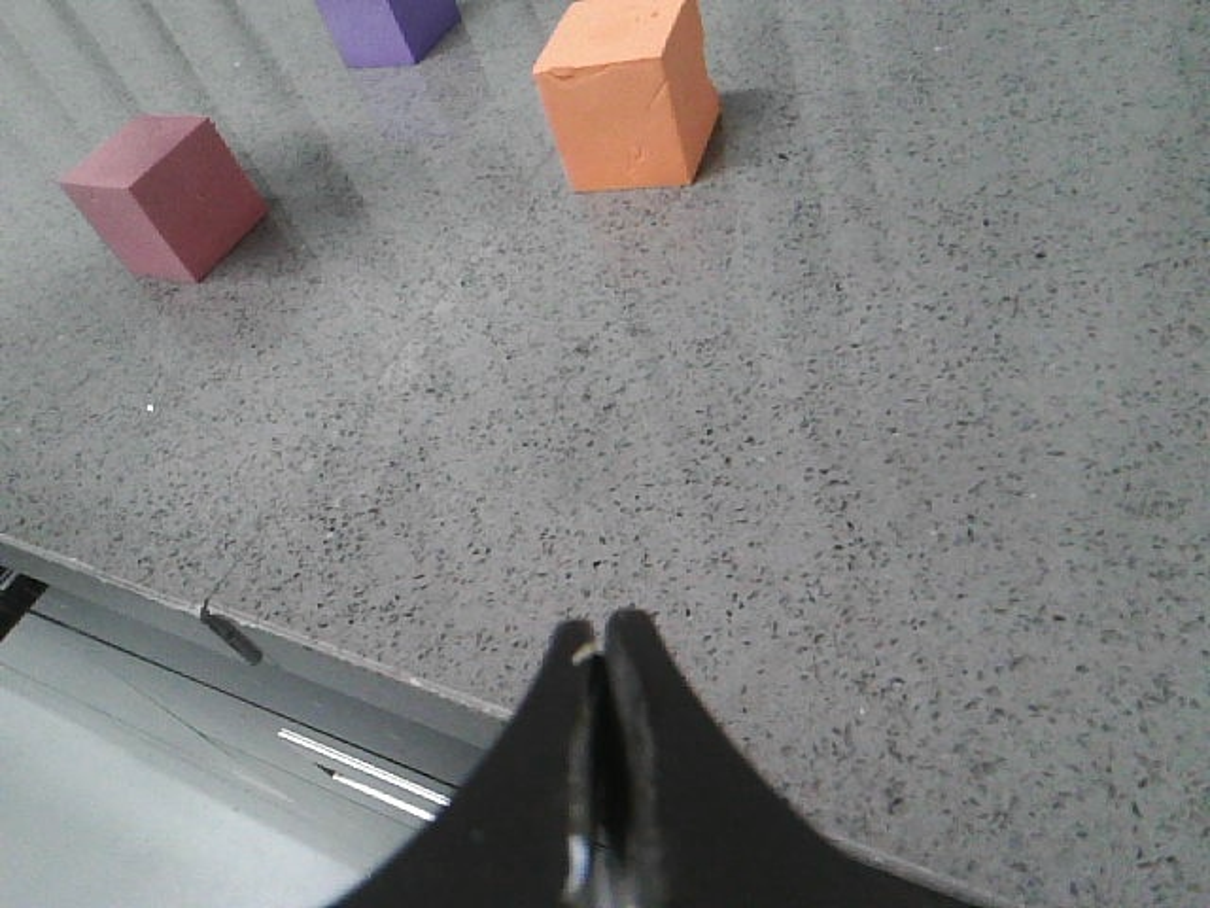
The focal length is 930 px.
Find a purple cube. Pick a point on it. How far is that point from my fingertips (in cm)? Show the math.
Where the fingertips would meet: at (622, 687), depth ≈ 11.7 cm
Purple cube: at (375, 33), depth ≈ 58.4 cm
Ahead = object depth - fingertip depth = 58.4 - 11.7 = 46.7 cm
Right of the fingertips ≈ -14.2 cm
Down from the fingertips ≈ -28.0 cm
Total distance = √(ahead² + right² + down²) = √(46.7² + (-14.2)² + (-28.0)²) = 56.3 cm
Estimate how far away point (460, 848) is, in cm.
6.8
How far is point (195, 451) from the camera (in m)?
0.391
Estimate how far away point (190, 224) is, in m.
0.468
